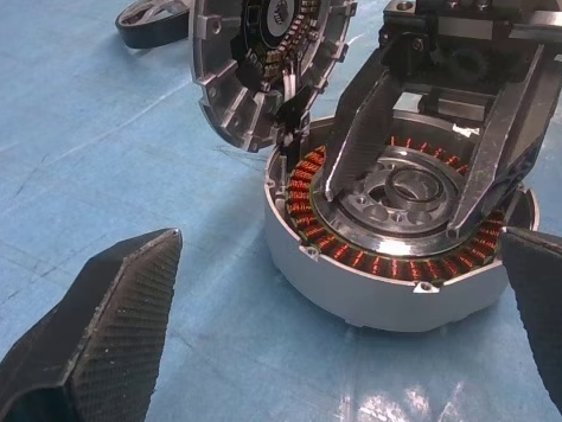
more distant: the spot at pixel <529, 261> or the spot at pixel <250, 305> = the spot at pixel <250, 305>
more distant: the spot at pixel <247, 264> or the spot at pixel <21, 171> = the spot at pixel <21, 171>
viewer distance to the spot at pixel <471, 7> = 15cm
viewer distance to the spot at pixel <454, 24> = 16cm
